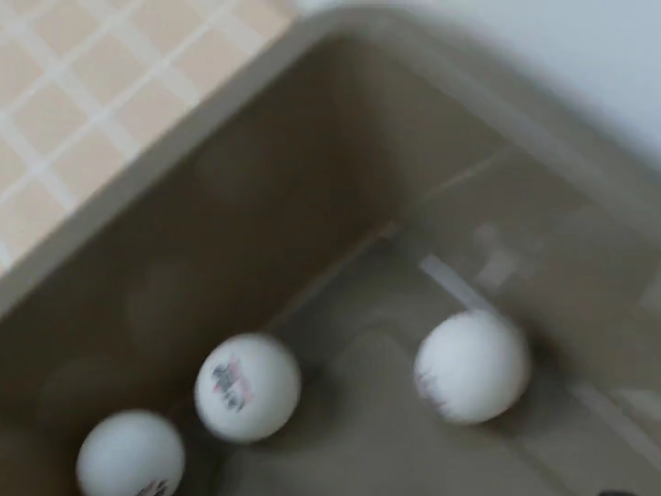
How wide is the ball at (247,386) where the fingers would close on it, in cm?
4.5 centimetres
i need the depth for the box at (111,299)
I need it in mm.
312 millimetres
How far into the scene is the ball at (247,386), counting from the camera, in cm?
32.3 centimetres
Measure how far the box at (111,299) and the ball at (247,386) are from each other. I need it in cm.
6.1 centimetres
